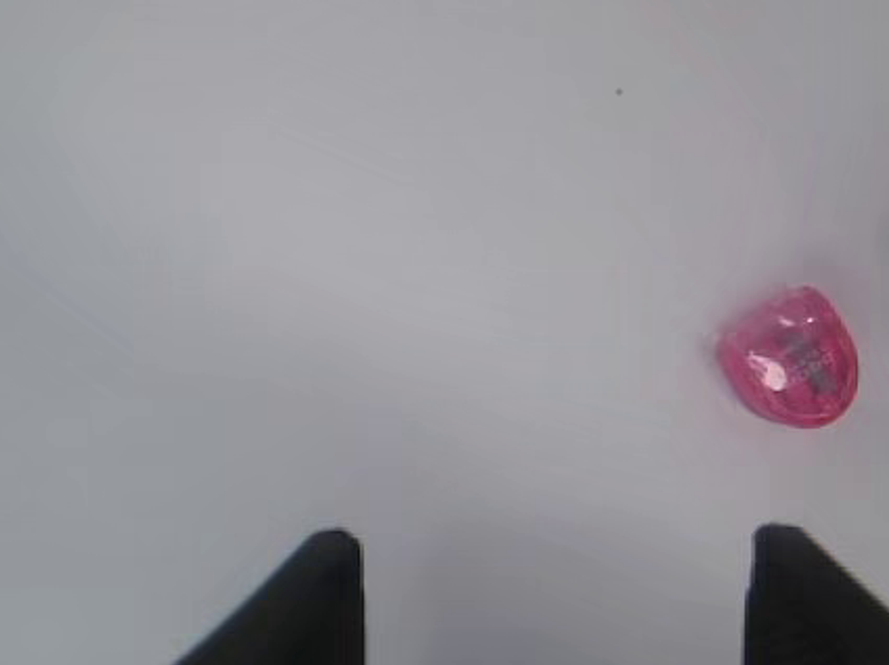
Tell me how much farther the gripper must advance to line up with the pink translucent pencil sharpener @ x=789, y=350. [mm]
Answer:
193 millimeters.
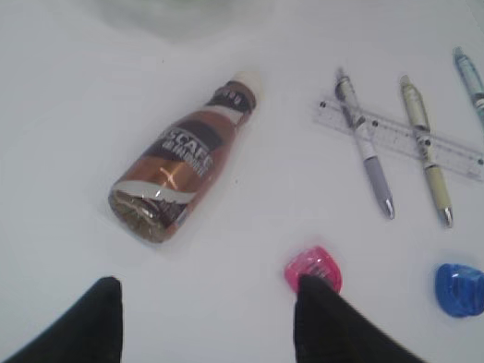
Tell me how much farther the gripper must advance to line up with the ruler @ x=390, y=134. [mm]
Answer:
302 millimeters.
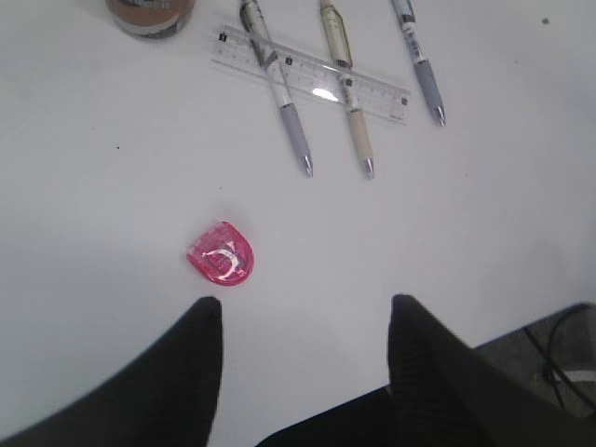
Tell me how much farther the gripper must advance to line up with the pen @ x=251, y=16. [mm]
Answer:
262 millimeters.
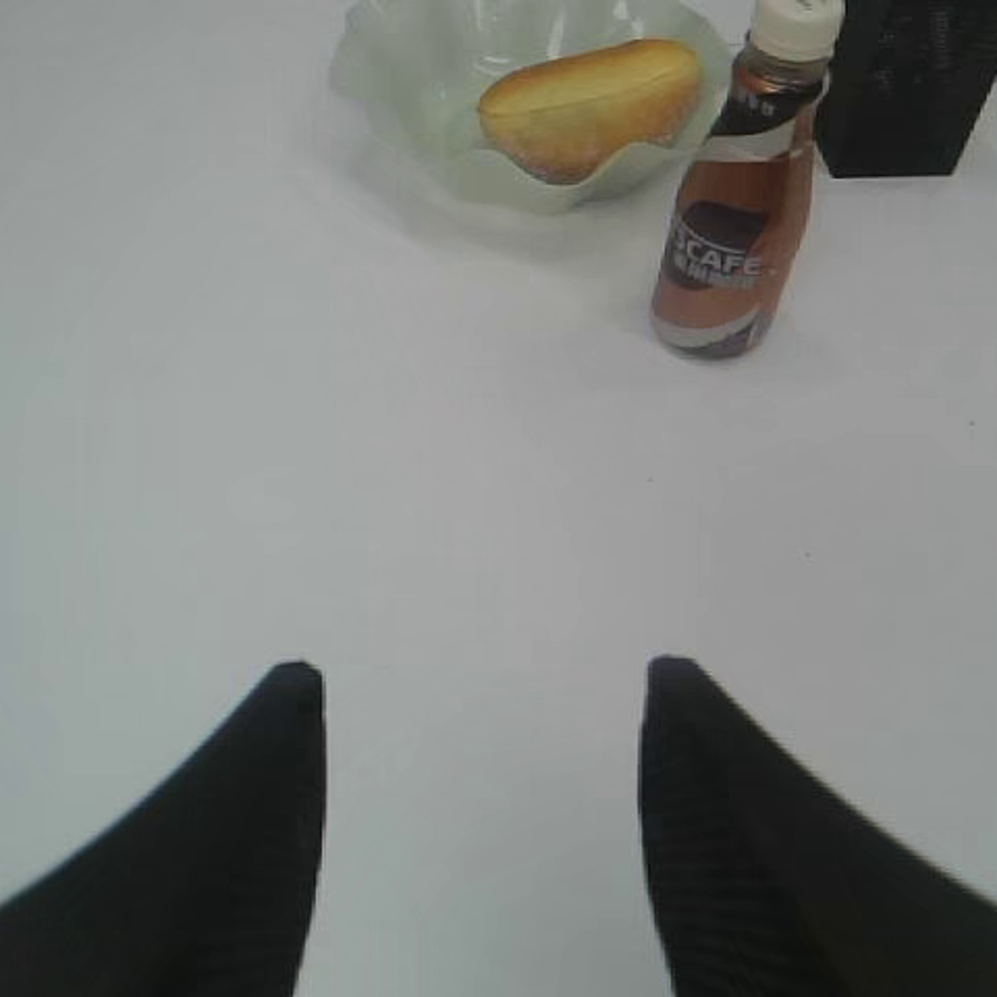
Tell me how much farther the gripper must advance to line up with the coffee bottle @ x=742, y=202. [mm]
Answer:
334 millimeters.
